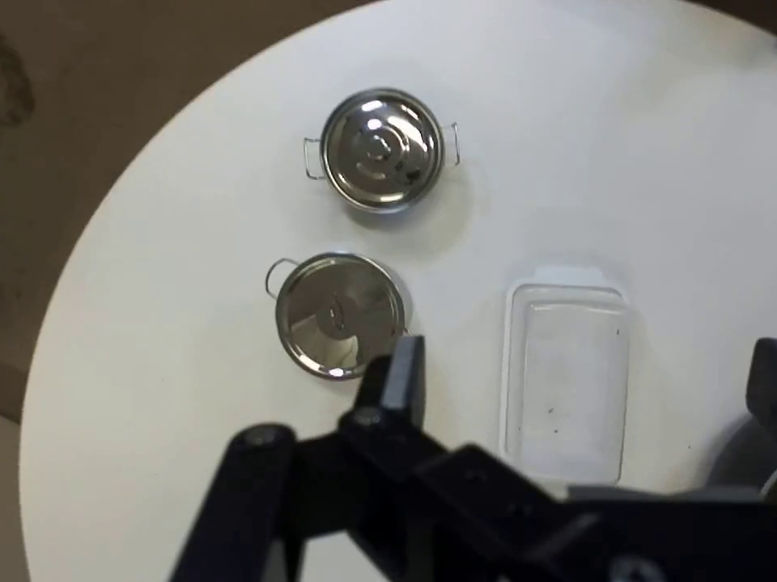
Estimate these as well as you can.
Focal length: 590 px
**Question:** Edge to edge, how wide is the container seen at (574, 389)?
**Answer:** about 10.9 centimeters

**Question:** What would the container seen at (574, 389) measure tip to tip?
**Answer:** about 17.3 centimeters

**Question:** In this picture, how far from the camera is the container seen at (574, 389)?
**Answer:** about 51.8 centimeters

